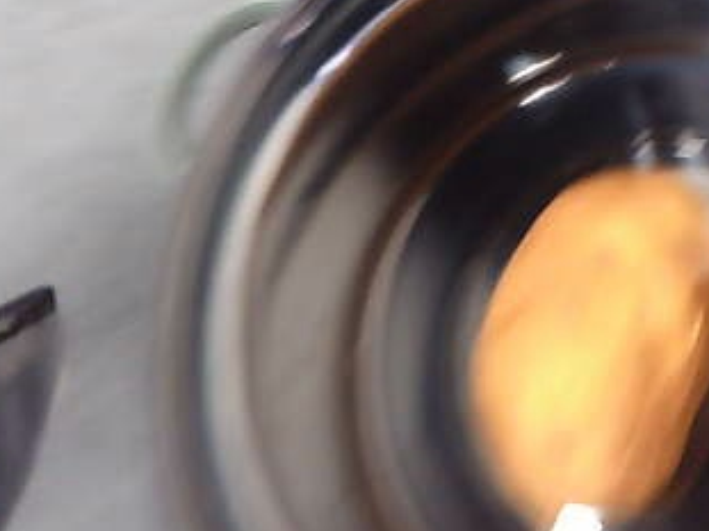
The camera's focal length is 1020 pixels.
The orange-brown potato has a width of 2.3 inches.
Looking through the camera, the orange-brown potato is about 10.0 inches away.
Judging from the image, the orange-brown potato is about 3.9 inches long.
